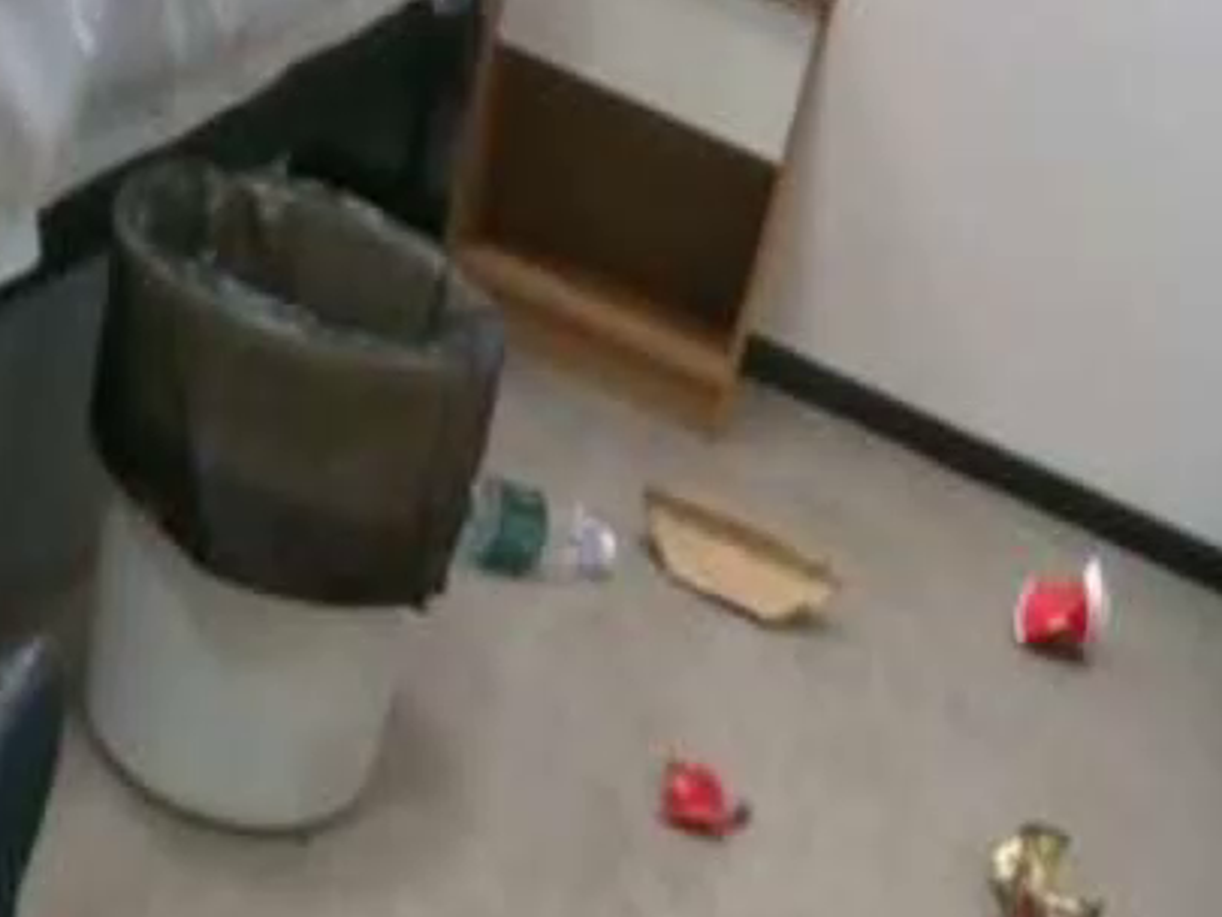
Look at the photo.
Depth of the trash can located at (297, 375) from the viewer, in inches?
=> Roughly 31.6 in.
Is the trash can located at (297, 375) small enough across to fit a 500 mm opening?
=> Yes.
